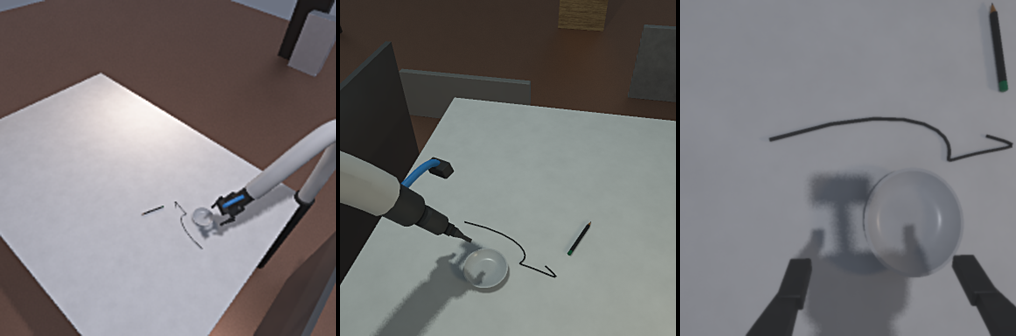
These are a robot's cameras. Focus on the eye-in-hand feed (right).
Q1. Work out how far left or right the pencil is from the claw. [mm]
A1. 146 millimetres right

Q2. Sideways distance, fingertips to the bowl? [mm]
A2. 40 millimetres right

Q3. What forward distance along the approach axis separates the fingertips from the pencil? [mm]
A3. 205 millimetres

Q4. Check the wrist cam and decide if the hand goes up or down to aim at the pencil.
A4. Up

Q5. If the end effector travels 160 millimetres straight along where it's pointed, does it stop short of the bowl? Answer yes or no.
A5. No

